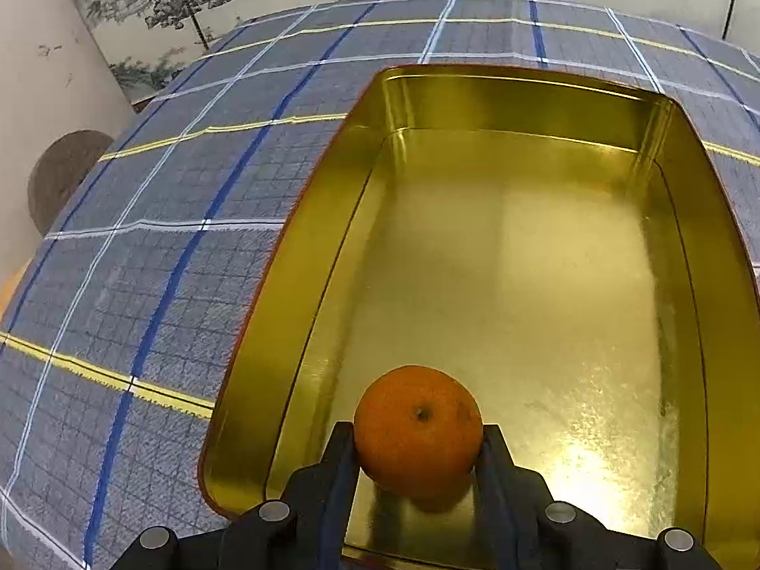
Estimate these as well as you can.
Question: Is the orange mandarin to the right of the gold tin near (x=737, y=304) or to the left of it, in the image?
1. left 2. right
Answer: 1. left

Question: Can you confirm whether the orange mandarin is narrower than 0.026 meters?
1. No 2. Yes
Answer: 1. No

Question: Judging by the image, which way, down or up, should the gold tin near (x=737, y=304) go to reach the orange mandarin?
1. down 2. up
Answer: 1. down

